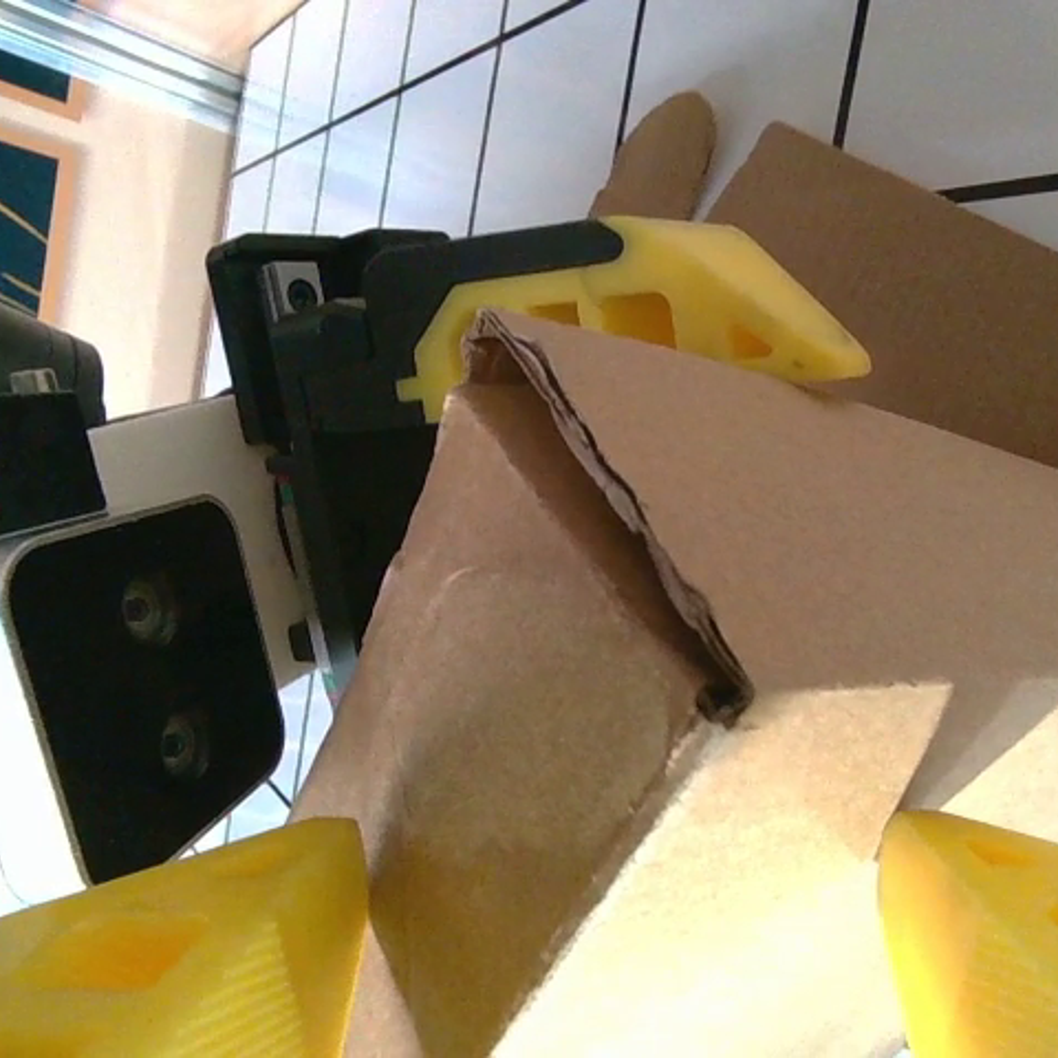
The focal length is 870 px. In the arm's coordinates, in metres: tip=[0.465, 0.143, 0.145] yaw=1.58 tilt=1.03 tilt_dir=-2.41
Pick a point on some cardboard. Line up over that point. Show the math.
Cardboard: at (970, 318)
Spot straight below the gripper: (620, 859)
Gap right in the image ≈ -0.008 m, after correcting for the viewing angle (in raw pixels, the point is right of the landing spot)
Gap up in the image ≈ 0.105 m
Image right, in the arm's axes = (cos(yaw), sin(yaw)) = (cos(1.58), sin(1.58)) = (-0.009, 1.000)
Image up, in the arm's axes = (-sin(yaw), cos(yaw)) = (-1.000, -0.009)
Move = gap right · image right + gap up · image up = -0.008 · (-0.009, 1.000) + 0.105 · (-1.000, -0.009) = (-0.105, -0.009) m
Target = tip + move = (0.465, 0.143) + (-0.105, -0.009) = (0.360, 0.134) m
Length of the move = √((-0.105)² + (-0.009)²) = 0.105 m
Already lined up (within 0.02 m)? 0.105 ≥ 0.02, so no
